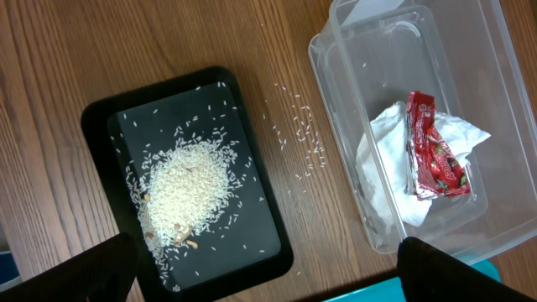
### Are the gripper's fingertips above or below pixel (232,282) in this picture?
In the picture, the gripper's fingertips are above pixel (232,282).

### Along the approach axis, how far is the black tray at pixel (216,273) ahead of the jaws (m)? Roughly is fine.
0.19 m ahead.

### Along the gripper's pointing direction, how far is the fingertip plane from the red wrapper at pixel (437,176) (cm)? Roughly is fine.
Around 21 cm forward.

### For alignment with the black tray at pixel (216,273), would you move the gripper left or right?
Left, judging by the image.

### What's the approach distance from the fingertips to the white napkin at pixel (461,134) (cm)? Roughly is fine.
Estimated 25 cm.

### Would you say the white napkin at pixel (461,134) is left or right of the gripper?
The white napkin at pixel (461,134)? right.

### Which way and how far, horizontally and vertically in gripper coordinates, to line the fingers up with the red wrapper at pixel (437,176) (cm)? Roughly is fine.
Aligning the claw with the red wrapper at pixel (437,176) in the gripper's frame takes 21 cm to the right and 10 cm down.

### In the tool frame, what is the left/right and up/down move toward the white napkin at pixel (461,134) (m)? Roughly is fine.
Move 0.24 m to the right and 0.06 m down.

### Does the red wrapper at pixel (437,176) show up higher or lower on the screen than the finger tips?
In the shot, the red wrapper at pixel (437,176) appears higher than the finger tips.

